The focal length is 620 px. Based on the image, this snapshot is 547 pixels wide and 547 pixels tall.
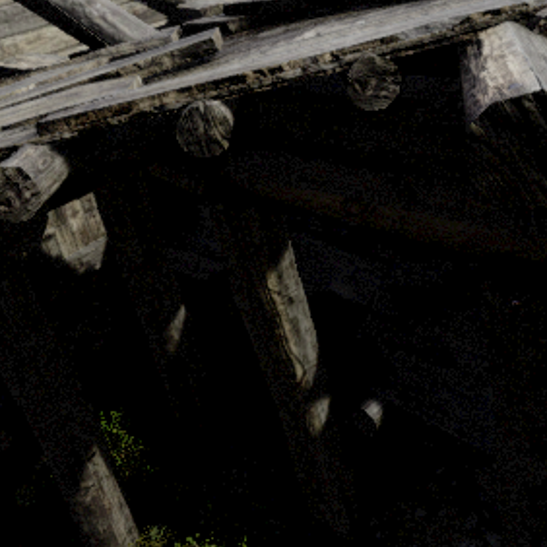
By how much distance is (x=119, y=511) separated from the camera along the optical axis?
724cm

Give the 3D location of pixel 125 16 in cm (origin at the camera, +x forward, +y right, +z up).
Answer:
(508, -129, 222)

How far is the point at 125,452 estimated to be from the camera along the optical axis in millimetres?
8484

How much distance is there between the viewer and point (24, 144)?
8.67ft

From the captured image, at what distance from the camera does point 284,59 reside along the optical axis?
2571 mm

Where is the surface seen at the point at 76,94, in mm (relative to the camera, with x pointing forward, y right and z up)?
(3132, -1020, 937)

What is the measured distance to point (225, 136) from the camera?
2537mm

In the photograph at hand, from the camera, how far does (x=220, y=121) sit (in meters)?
2.51

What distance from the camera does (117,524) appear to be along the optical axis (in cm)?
724

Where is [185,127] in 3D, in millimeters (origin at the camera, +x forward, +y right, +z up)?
(2522, -367, 615)

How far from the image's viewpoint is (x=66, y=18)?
5.03 metres

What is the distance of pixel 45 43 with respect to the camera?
7461 millimetres
